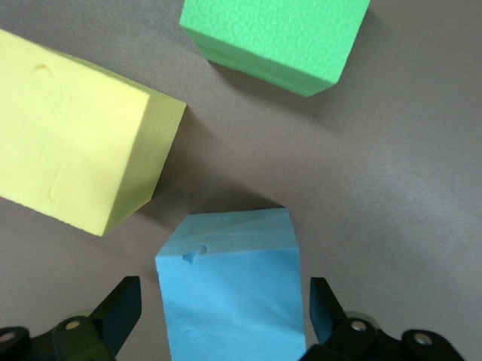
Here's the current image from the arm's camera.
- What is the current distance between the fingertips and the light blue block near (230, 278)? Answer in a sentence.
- The light blue block near (230, 278) is 2.0 in away.
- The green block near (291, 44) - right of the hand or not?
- yes
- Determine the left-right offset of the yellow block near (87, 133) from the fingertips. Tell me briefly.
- Roughly 1.9 in to the left.
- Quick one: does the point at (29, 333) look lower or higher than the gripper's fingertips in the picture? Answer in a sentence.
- In the picture, the point at (29, 333) appears lower than the gripper's fingertips.
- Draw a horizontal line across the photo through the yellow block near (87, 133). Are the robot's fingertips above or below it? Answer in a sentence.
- The robot's fingertips appear below the yellow block near (87, 133) in the photo.
